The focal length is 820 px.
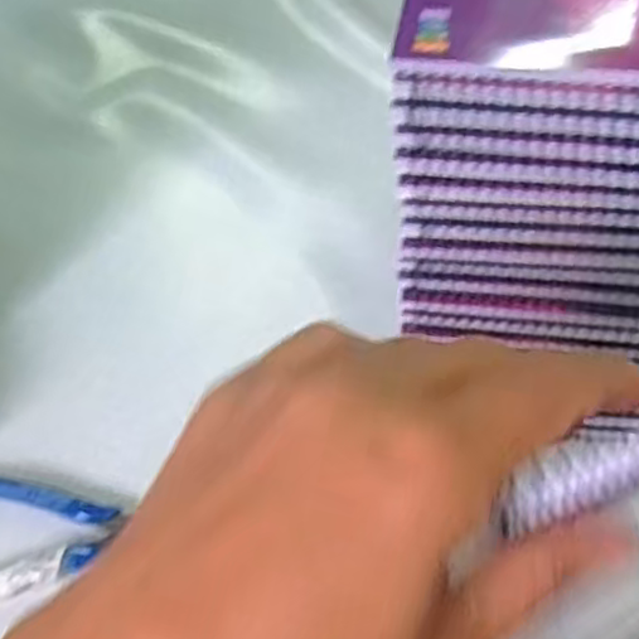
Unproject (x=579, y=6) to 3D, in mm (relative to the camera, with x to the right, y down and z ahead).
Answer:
(105, -126, 322)

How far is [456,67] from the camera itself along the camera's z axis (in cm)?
30.6

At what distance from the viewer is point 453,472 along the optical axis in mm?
150

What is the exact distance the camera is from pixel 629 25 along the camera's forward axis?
315 millimetres

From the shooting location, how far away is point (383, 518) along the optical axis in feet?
0.482

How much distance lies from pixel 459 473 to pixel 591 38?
232mm

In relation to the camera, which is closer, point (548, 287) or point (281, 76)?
point (548, 287)

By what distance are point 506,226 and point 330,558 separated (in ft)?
0.741

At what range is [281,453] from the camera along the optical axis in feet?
0.517

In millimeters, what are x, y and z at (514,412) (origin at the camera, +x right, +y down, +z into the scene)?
(38, 18, 158)

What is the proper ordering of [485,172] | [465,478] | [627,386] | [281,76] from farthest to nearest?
[281,76]
[485,172]
[627,386]
[465,478]

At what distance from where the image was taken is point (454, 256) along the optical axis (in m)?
0.360

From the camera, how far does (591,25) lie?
31.7cm

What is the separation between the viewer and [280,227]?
1.952 ft

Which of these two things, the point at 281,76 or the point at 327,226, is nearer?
the point at 327,226

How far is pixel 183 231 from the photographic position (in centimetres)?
58.0

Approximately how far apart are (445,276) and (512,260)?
3.3 centimetres

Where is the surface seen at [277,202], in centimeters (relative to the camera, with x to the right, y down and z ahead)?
(-3.0, -8.7, 60.8)

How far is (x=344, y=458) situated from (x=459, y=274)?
0.754ft

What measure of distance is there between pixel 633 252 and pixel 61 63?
1.954ft

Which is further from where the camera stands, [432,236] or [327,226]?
[327,226]

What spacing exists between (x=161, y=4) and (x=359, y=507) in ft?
2.311

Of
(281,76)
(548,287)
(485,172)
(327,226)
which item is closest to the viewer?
(485,172)
